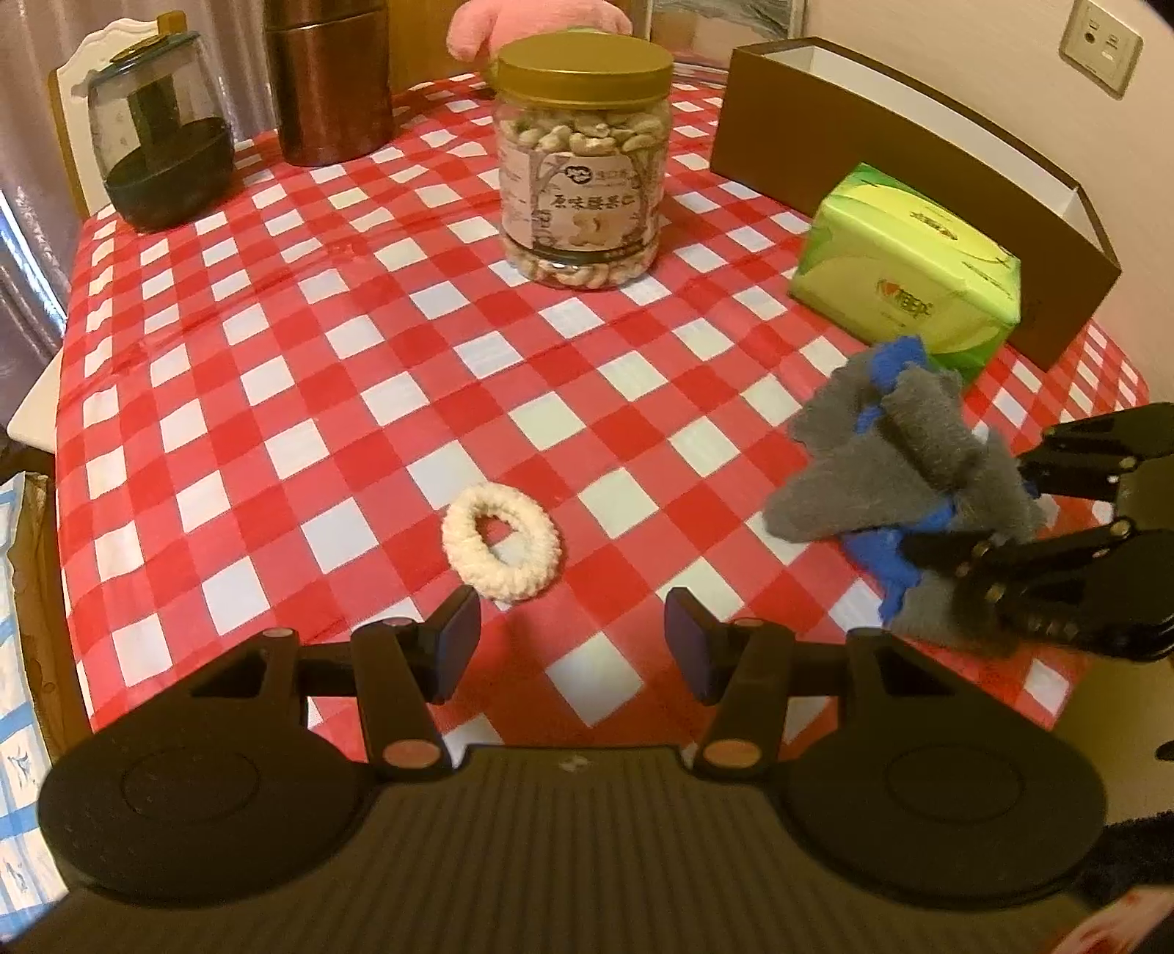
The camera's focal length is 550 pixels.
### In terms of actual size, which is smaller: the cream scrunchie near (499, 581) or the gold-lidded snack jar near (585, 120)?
the cream scrunchie

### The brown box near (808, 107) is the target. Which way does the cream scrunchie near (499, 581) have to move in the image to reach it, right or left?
right

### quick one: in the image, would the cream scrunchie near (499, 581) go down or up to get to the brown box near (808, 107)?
up

